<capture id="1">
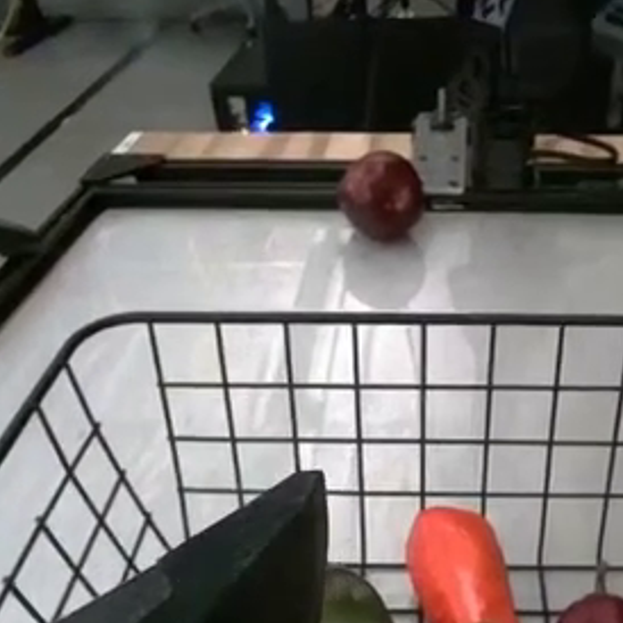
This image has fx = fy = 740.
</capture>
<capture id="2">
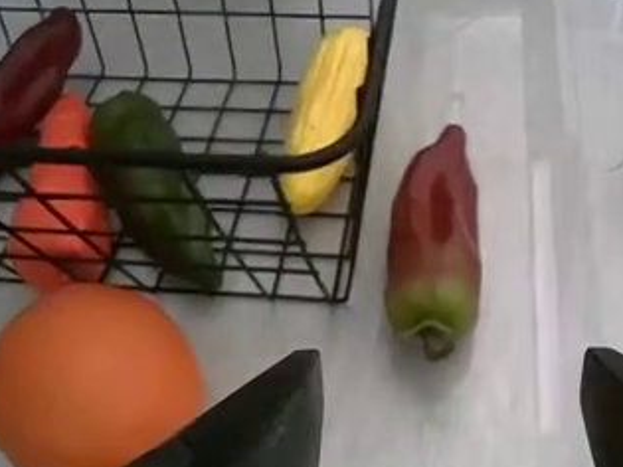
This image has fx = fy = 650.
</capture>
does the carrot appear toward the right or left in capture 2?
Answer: left
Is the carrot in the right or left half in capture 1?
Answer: right
